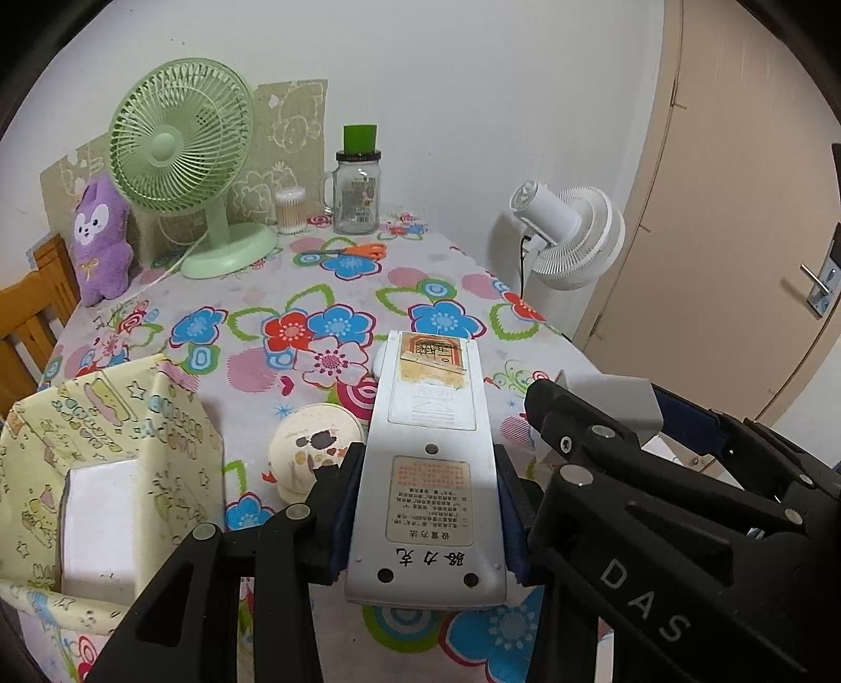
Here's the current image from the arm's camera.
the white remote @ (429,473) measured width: 42 millimetres.
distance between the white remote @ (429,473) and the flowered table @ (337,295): 314 millimetres.
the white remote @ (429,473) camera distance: 97 millimetres.
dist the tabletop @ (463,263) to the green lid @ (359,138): 255 millimetres.
